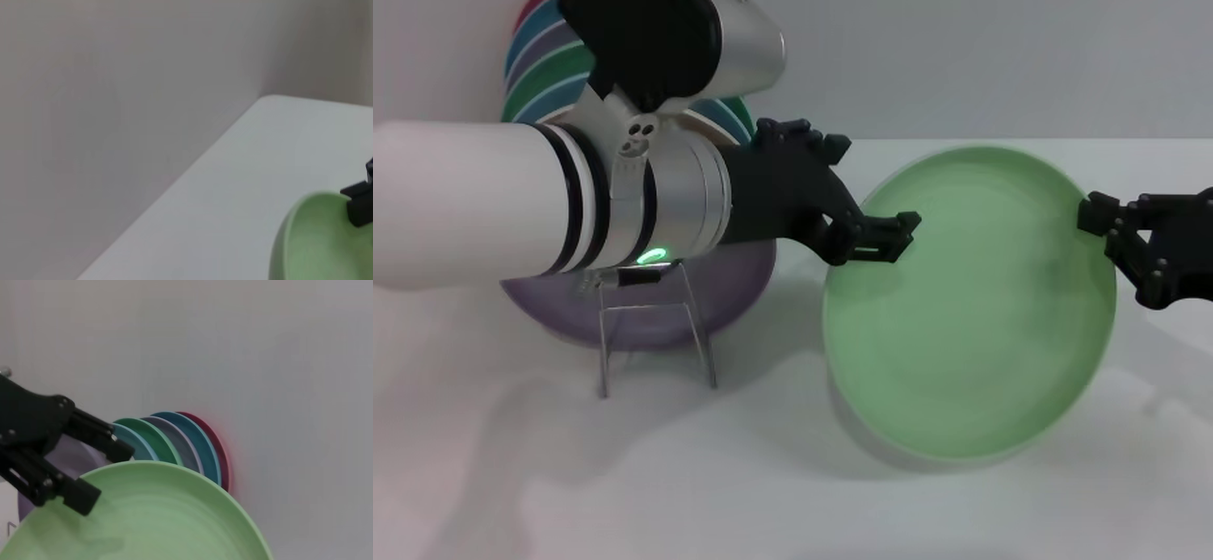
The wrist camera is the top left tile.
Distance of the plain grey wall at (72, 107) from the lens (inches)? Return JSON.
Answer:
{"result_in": 22.3}
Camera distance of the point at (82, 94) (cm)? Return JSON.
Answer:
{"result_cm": 57.6}
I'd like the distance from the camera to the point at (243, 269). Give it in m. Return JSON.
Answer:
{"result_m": 0.613}
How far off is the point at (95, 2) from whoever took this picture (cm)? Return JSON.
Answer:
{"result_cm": 57.0}
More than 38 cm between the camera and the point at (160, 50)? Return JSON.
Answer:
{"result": true}
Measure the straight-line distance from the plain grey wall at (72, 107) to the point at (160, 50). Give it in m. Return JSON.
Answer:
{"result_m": 0.188}
